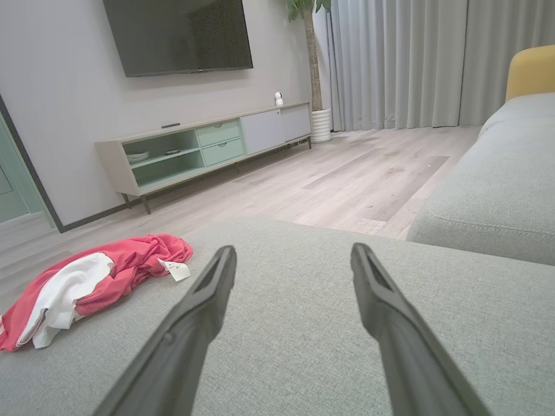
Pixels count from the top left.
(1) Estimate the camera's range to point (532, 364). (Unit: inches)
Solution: Roughly 7.4 inches
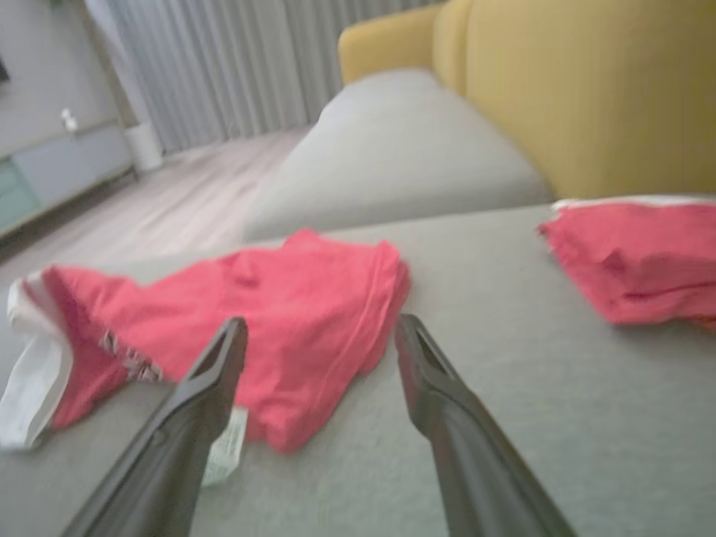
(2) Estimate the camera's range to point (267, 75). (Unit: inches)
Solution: Roughly 139.7 inches
